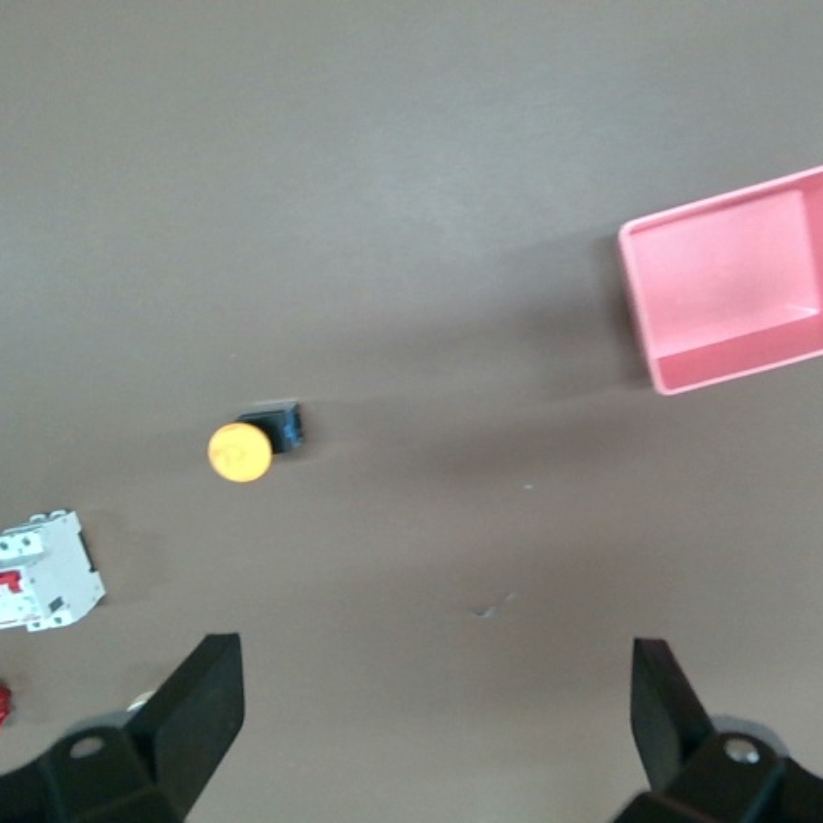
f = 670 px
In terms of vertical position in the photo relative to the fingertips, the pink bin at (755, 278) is further up.
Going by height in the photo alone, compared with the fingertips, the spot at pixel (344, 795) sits lower.
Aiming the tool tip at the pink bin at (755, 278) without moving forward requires 20.1 centimetres to the right and 11.9 centimetres up.
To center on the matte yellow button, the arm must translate left.
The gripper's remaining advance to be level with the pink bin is 31.2 centimetres.
